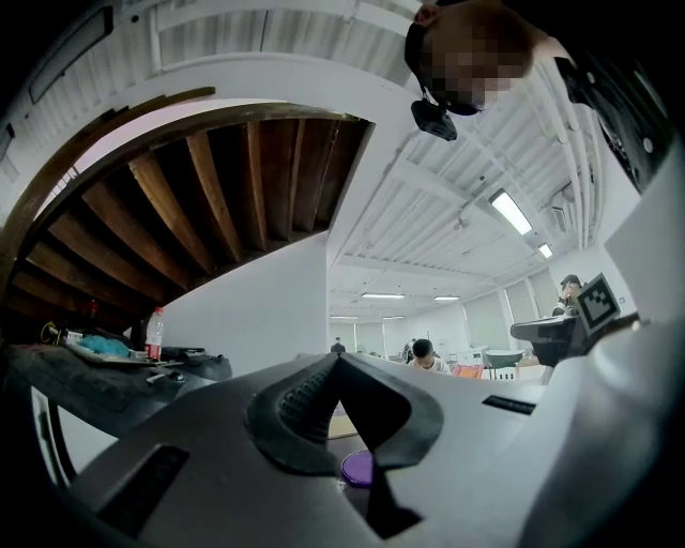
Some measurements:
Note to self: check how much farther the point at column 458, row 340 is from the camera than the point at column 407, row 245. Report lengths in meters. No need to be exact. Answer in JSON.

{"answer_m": 2.0}

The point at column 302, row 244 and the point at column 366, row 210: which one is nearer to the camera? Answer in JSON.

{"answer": "point at column 366, row 210"}

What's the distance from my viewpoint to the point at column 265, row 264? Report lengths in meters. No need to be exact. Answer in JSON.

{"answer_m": 1.5}

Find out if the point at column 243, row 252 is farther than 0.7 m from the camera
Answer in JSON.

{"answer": true}

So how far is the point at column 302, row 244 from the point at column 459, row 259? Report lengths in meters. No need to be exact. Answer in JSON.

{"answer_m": 3.0}

